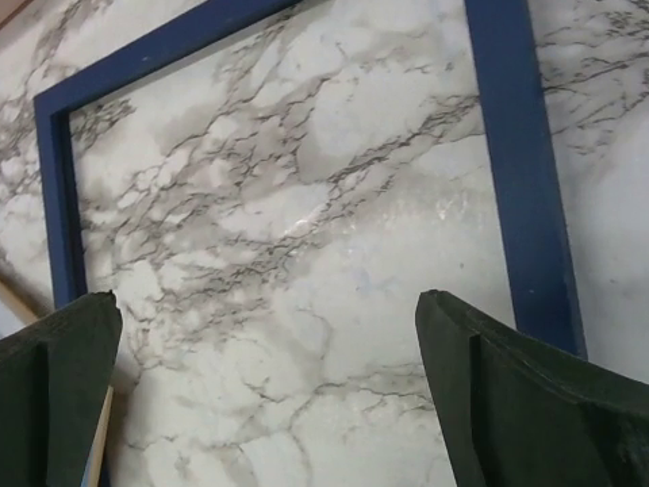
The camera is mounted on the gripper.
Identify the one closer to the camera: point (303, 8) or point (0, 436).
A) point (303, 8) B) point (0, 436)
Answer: B
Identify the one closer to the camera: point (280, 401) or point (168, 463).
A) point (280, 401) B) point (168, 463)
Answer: A
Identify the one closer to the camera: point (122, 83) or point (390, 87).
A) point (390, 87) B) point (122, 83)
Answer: A
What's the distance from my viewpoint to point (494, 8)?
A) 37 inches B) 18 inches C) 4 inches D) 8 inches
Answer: D
